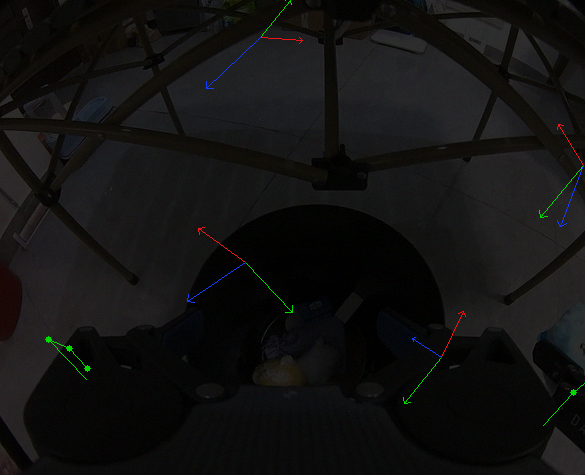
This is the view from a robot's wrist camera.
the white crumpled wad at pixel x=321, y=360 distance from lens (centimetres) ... 35.5
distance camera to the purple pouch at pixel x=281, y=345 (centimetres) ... 41.1
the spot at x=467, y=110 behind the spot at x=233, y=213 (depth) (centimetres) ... 18.3
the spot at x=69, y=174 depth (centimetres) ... 24.3
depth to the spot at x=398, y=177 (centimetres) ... 62.3
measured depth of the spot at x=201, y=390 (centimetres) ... 5.9
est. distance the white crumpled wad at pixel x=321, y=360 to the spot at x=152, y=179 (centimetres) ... 64.2
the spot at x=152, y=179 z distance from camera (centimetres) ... 68.3
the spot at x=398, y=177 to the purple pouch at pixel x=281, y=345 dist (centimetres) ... 47.7
